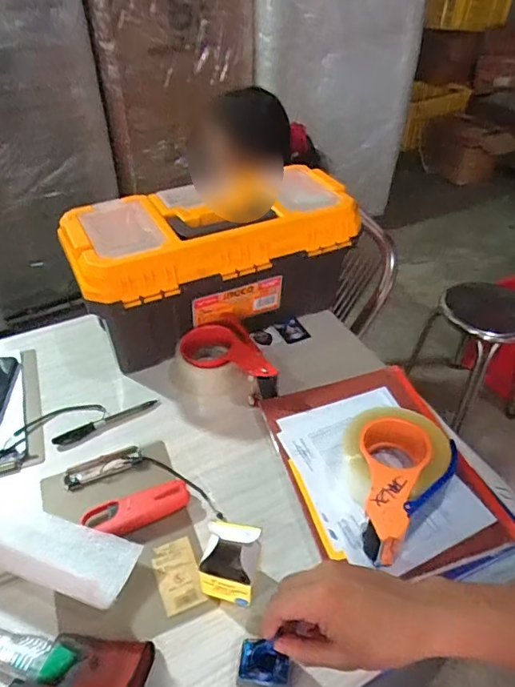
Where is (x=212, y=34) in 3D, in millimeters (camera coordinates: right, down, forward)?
(-181, -1237, 1996)

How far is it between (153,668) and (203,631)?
55 millimetres

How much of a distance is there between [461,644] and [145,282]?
50.7 cm

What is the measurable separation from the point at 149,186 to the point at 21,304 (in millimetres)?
748

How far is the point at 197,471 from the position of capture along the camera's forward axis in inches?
24.96

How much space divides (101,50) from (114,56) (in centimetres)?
4.6

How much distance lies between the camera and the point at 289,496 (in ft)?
1.987

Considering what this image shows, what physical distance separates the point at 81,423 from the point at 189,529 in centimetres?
22.1

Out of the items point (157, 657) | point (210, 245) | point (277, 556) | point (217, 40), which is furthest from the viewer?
point (217, 40)

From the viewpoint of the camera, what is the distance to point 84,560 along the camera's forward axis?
52.4cm

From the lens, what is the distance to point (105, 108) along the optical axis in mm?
1895

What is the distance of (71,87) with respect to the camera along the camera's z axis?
1.800 metres

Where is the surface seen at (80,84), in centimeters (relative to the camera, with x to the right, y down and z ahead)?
(-64.3, -93.9, 180.6)

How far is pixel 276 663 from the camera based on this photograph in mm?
435

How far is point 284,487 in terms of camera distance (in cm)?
61.5

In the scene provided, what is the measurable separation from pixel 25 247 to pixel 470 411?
1.812m

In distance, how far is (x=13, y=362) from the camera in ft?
2.482

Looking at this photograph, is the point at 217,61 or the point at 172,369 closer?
the point at 172,369

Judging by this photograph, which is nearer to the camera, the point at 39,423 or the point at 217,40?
the point at 39,423

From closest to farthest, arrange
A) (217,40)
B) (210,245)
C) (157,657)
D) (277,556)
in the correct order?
(157,657), (277,556), (210,245), (217,40)

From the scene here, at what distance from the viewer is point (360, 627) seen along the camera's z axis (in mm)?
380

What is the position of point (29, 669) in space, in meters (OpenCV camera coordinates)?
(-0.207, 0.297, 0.452)

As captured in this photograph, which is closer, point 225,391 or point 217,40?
point 225,391
